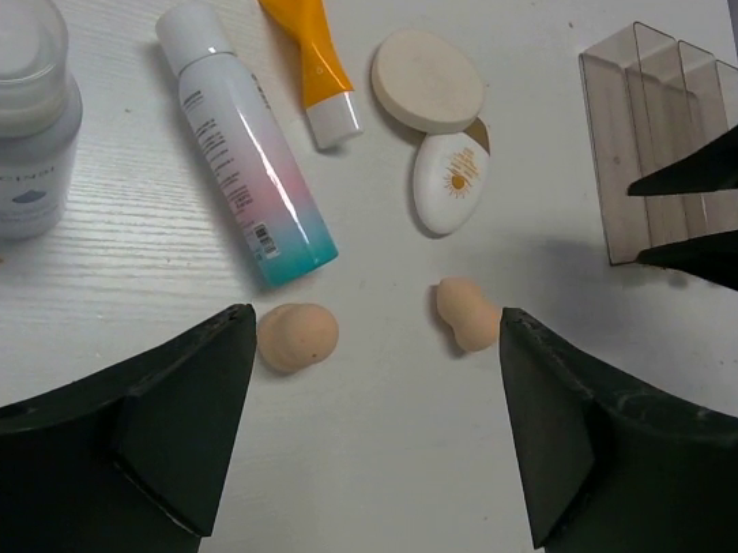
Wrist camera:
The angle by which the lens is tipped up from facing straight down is 32 deg.
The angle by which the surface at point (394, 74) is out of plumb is 74 deg.
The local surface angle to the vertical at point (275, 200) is 79 deg.
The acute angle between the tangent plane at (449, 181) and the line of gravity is 82 deg.
